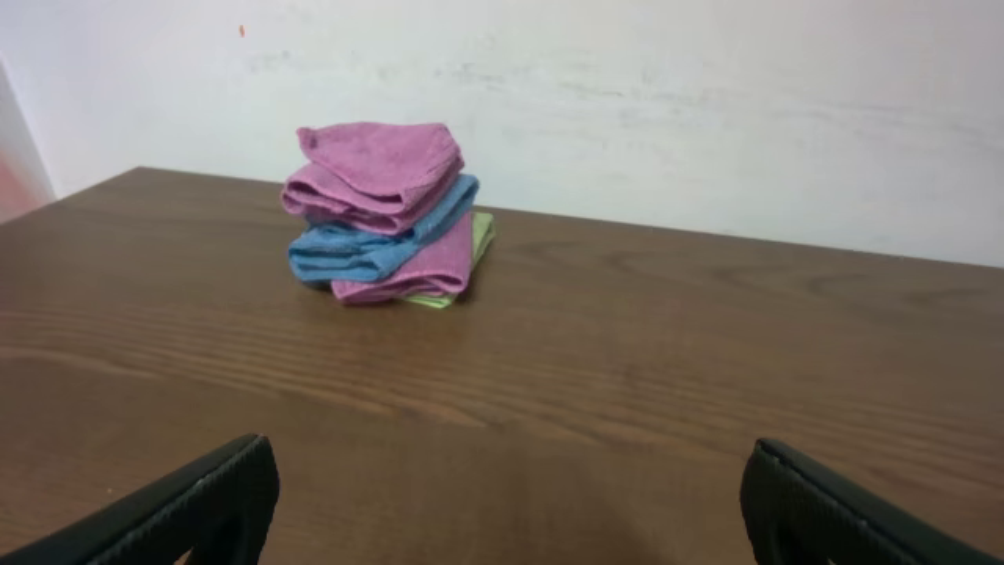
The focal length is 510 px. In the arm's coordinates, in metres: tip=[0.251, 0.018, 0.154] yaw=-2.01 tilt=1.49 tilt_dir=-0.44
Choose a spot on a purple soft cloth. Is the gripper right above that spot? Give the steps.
Purple soft cloth: at (378, 174)
Going straight down, the gripper lands: below the image
Offset right in the image ≈ -0.095 m
Offset up in the image ≈ 0.322 m
Image right, in the arm's axes = (cos(yaw), sin(yaw)) = (cos(-2.01), sin(-2.01)) = (-0.425, -0.905)
Image up, in the arm's axes = (-sin(yaw), cos(yaw)) = (0.905, -0.425)
Move = offset right × image right + offset up × image up = -0.095 × (-0.425, -0.905) + 0.322 × (0.905, -0.425) = (0.332, -0.051) m
New position = tip + move = (0.251, 0.018) + (0.332, -0.051) = (0.583, -0.033) m
Distance to move = √(0.332² + (-0.051)²) = 0.336 m
Lined up (within 0.02 m)? 0.336 ≥ 0.02, so no
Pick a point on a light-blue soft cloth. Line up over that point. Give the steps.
Light-blue soft cloth: at (339, 251)
Going straight down, the gripper lands: below the image
Offset right in the image ≈ -0.122 m
Offset up in the image ≈ 0.296 m
Image right, in the arm's axes = (cos(yaw), sin(yaw)) = (cos(-2.01), sin(-2.01)) = (-0.425, -0.905)
Image up, in the arm's axes = (-sin(yaw), cos(yaw)) = (0.905, -0.425)
Move = offset right × image right + offset up × image up = -0.122 × (-0.425, -0.905) + 0.296 × (0.905, -0.425) = (0.320, -0.015) m
New position = tip + move = (0.251, 0.018) + (0.320, -0.015) = (0.571, 0.003) m
Distance to move = √(0.320² + (-0.015)²) = 0.320 m
Already lined up (within 0.02 m)? 0.320 ≥ 0.02, so no
